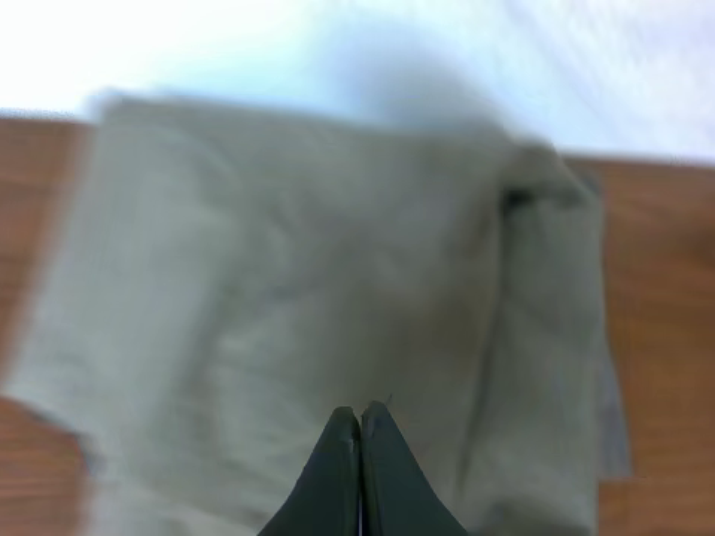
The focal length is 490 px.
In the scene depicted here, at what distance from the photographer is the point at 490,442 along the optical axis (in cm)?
29.7

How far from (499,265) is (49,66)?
13.62 inches

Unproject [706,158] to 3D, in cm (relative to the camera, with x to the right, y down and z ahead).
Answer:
(32.3, -10.1, 44.4)

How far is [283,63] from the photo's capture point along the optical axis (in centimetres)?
33.7

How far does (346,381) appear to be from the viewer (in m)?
0.310

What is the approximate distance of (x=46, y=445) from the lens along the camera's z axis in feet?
0.951

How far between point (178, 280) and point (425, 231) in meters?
0.175

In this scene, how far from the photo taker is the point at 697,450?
334 millimetres

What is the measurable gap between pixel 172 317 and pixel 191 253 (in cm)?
4.4

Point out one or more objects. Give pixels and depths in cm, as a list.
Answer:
- shorts (273,283): 33.0 cm
- white wall (332,46): 32.6 cm

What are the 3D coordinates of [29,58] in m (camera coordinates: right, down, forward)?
(-0.225, -0.143, 0.326)

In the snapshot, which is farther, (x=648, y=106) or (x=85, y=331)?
(x=648, y=106)

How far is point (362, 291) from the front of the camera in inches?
13.26

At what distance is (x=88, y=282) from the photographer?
30.8cm

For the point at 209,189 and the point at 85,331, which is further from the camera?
the point at 209,189

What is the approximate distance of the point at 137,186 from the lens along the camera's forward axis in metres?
0.330

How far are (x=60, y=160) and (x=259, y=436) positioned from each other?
268mm

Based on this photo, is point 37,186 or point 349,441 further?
point 37,186
